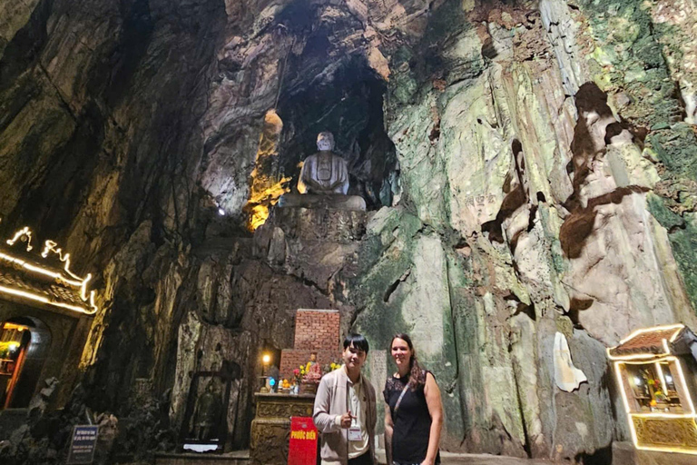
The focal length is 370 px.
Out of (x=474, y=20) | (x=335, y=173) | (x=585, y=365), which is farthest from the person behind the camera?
(x=335, y=173)

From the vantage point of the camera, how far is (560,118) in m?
6.14

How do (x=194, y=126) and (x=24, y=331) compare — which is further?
(x=194, y=126)

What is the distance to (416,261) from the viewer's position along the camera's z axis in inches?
329

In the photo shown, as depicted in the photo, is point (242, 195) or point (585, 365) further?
point (242, 195)

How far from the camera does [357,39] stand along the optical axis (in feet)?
42.1

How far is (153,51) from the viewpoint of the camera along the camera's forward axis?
826 cm

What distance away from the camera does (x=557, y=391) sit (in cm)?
560

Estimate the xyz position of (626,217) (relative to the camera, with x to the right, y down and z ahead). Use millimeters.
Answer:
(3986, -215, 5316)

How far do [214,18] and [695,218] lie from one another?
10.8 meters

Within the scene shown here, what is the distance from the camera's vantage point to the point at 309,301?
8.59 meters

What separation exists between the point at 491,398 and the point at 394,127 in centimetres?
717

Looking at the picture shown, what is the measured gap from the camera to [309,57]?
13.9 metres

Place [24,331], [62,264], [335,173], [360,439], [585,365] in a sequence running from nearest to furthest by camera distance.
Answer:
[360,439], [585,365], [62,264], [24,331], [335,173]

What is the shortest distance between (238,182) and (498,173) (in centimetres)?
831

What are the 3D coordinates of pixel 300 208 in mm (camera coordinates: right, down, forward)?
(-1283, -648, 9992)

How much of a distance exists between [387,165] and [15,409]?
12346 millimetres

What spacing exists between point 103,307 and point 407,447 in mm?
7490

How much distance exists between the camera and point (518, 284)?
6859mm

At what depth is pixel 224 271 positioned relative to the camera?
29.3ft

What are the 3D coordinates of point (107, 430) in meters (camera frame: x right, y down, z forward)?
(-4.05, 3.33, 6.23)

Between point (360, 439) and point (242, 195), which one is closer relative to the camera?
point (360, 439)

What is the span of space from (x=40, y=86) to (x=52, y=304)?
351cm
